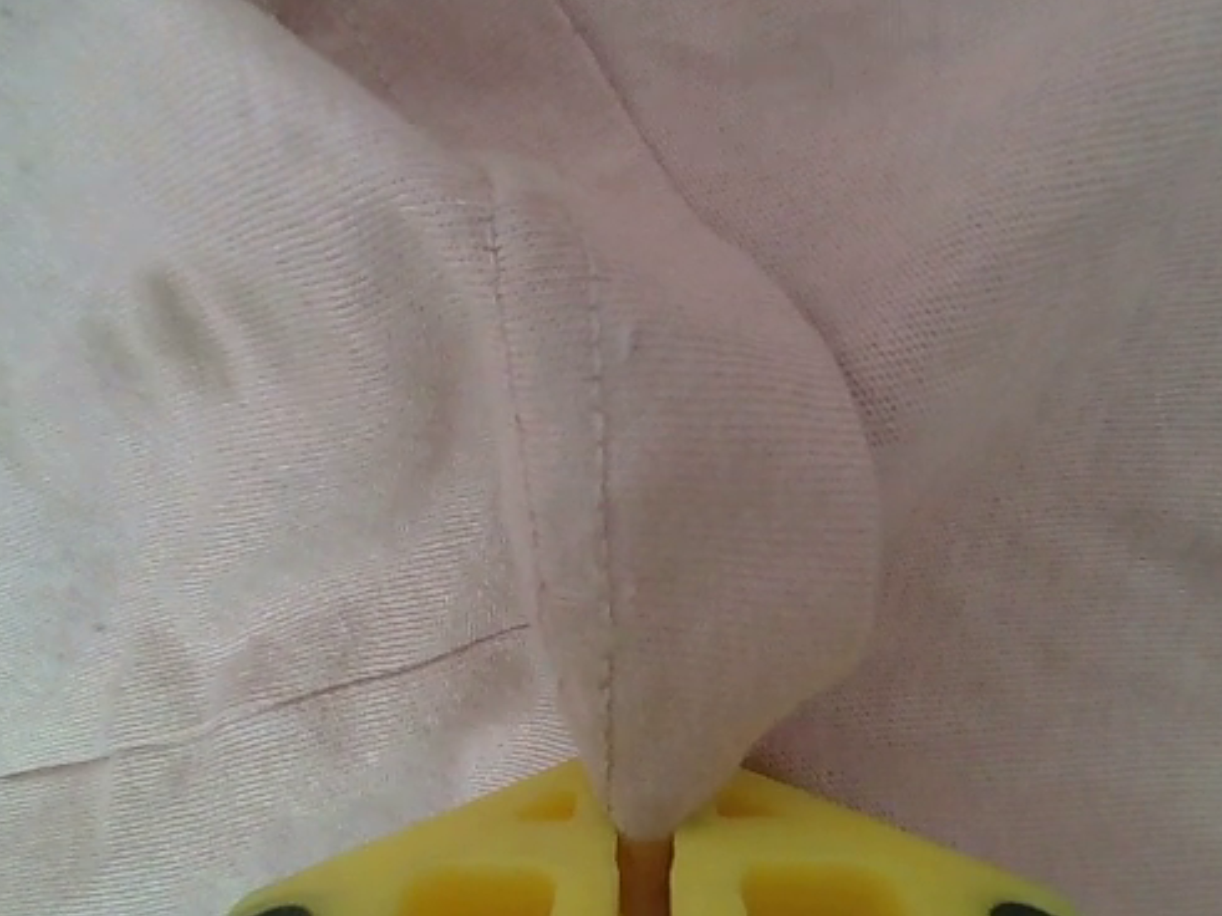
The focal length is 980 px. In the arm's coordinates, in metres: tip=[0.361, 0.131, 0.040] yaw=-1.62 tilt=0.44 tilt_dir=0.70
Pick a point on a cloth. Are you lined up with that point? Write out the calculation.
Cloth: pixel (727, 441)
Going straight down, the gripper lands at: (700, 721)
Offset right in the image ≈ 0.008 m
Offset up in the image ≈ 0.035 m
Image right, in the arm's axes = (cos(yaw), sin(yaw)) = (cos(-1.62), sin(-1.62)) = (-0.049, -0.999)
Image up, in the arm's axes = (-sin(yaw), cos(yaw)) = (0.999, -0.049)
Move = offset right * image right + offset up * image up = 0.008 * (-0.049, -0.999) + 0.035 * (0.999, -0.049) = (0.035, -0.010) m
Goal = tip + move = (0.361, 0.131) + (0.035, -0.010) = (0.396, 0.121) m
Distance to move = sqrt(0.035^2 + (-0.010)^2) = 0.036 m
Lined up (within 0.02 m)? 0.036 >= 0.02, so no
